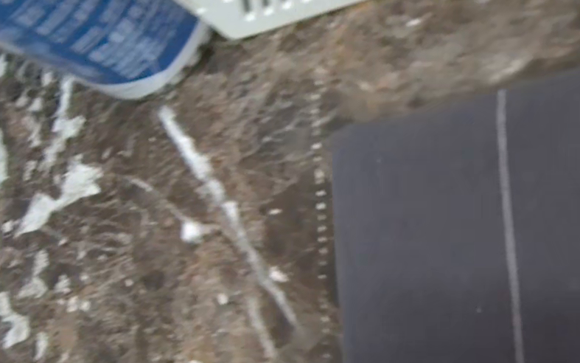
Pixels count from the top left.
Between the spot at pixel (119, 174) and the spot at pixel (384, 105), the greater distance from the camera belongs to the spot at pixel (119, 174).
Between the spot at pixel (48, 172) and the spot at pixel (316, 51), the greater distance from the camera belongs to the spot at pixel (48, 172).
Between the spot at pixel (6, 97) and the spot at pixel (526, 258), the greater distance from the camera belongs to the spot at pixel (6, 97).
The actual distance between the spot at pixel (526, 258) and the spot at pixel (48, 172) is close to 181 mm.
